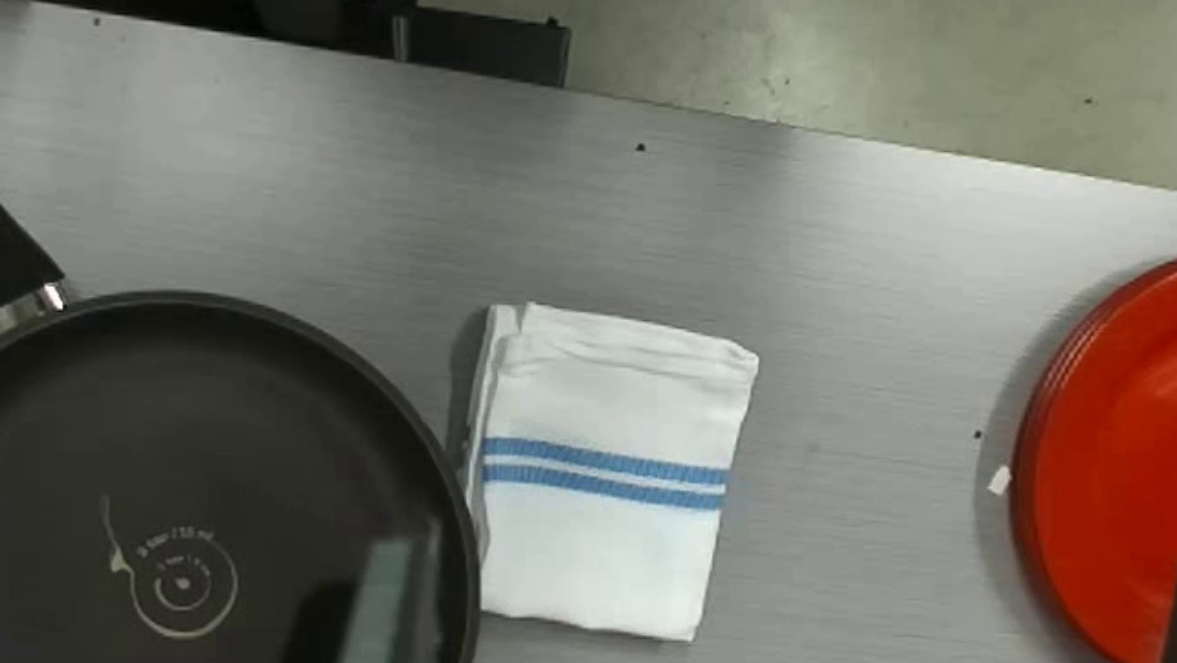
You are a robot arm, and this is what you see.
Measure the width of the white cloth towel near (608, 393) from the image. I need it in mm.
139 millimeters.
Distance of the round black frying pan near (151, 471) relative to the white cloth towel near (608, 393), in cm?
24.1 centimeters.
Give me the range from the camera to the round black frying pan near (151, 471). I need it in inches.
27.4 inches.
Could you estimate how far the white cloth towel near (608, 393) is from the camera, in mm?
712 millimeters.
